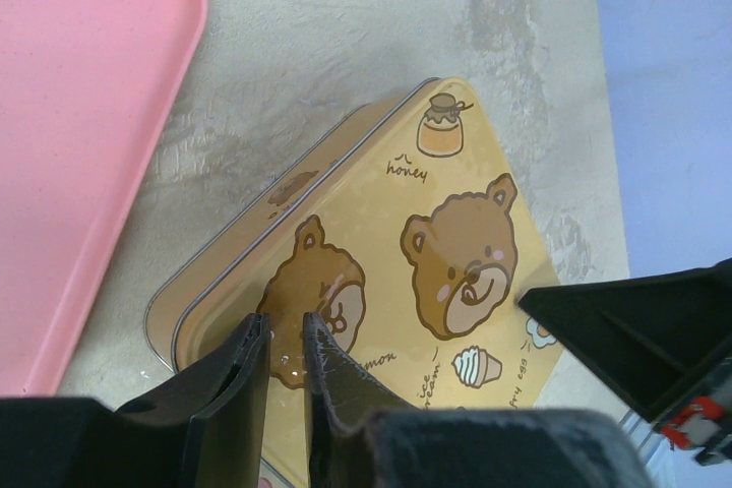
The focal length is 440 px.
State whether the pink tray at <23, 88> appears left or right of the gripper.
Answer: left
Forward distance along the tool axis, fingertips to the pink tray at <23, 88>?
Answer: roughly 2.8in
